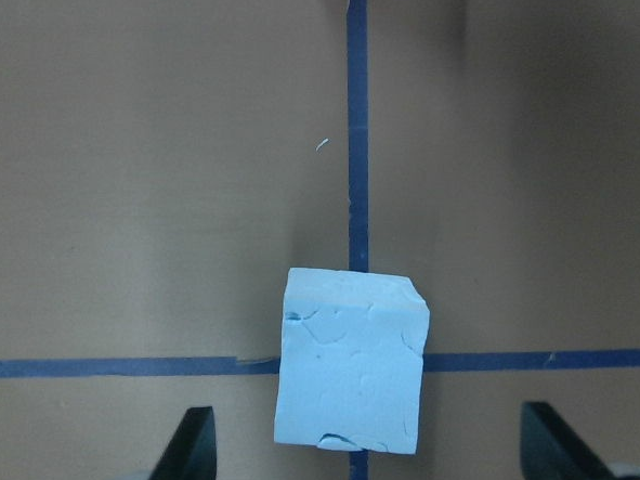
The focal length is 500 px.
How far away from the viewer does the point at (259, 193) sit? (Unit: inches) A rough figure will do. 10
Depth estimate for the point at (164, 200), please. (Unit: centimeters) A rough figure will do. 25
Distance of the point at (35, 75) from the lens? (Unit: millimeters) 244
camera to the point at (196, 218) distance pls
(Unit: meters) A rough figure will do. 0.25
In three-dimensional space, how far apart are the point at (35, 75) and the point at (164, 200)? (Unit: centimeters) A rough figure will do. 9
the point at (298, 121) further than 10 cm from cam yes
